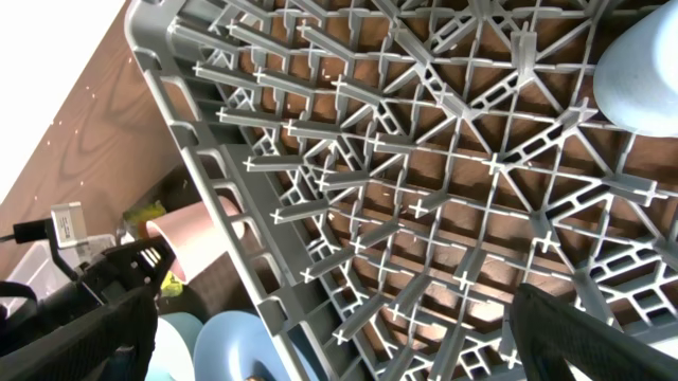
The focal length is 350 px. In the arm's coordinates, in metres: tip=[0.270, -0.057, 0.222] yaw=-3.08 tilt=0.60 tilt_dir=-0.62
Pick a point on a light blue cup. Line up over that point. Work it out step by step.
Light blue cup: at (637, 69)
Where the gripper would land: (462, 214)
Error right in the image ≈ 0.093 m
Error up in the image ≈ 0.089 m
Image right, in the arm's axes = (cos(yaw), sin(yaw)) = (cos(-3.08), sin(-3.08)) = (-0.998, -0.062)
Image up, in the arm's axes = (-sin(yaw), cos(yaw)) = (0.062, -0.998)
Move = error right × image right + error up × image up = 0.093 × (-0.998, -0.062) + 0.089 × (0.062, -0.998) = (-0.087, -0.095) m
Target = tip + move = (0.270, -0.057) + (-0.087, -0.095) = (0.183, -0.152) m
Length of the move = √((-0.087)² + (-0.095)²) = 0.129 m
Lined up before moving (within 0.02 m)? 0.129 ≥ 0.02, so no
